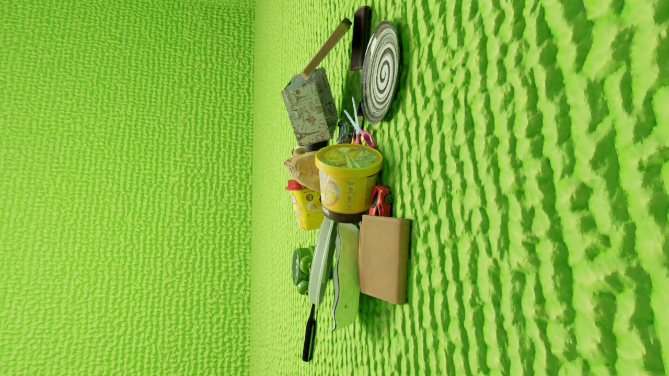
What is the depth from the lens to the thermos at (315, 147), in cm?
126.7
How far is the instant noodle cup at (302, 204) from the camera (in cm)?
114.8
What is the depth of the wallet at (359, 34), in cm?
99.2
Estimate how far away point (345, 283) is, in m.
0.874
